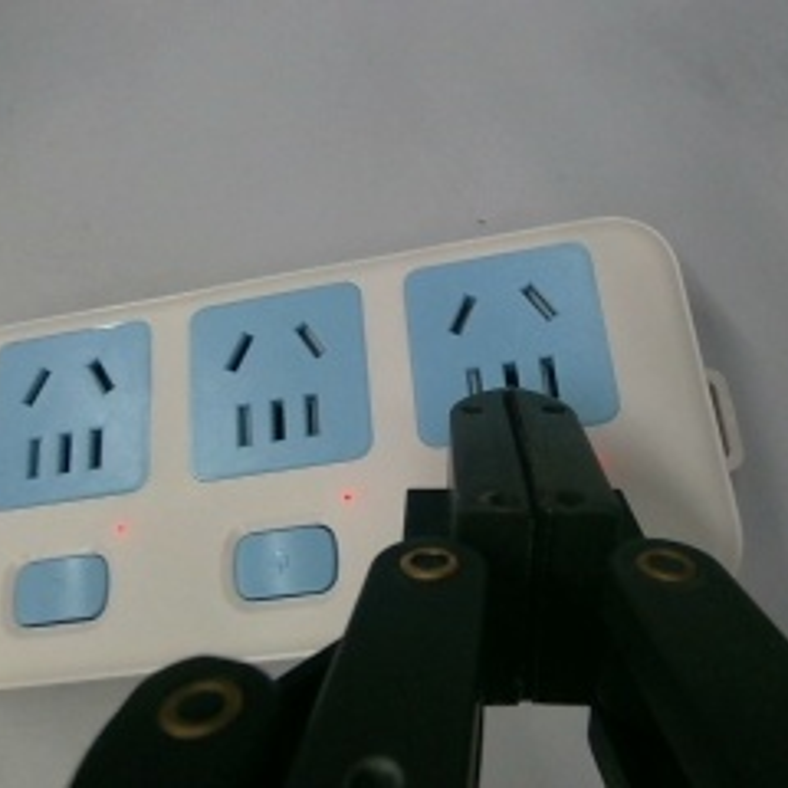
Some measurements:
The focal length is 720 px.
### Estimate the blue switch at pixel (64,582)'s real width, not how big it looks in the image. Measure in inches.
0.4 inches

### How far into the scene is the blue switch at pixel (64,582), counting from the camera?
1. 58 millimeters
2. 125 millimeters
2

